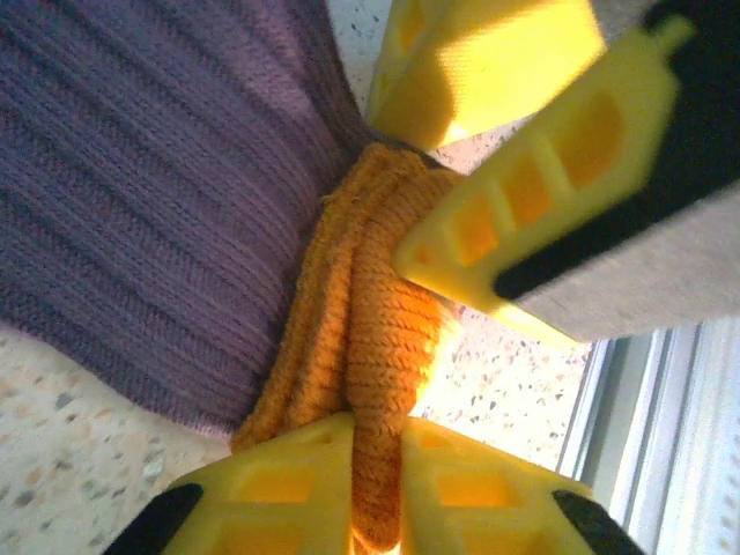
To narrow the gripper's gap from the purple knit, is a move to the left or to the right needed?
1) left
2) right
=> 1)
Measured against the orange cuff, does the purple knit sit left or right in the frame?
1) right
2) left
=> 2)
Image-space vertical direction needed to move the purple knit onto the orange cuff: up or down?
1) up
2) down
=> 2)
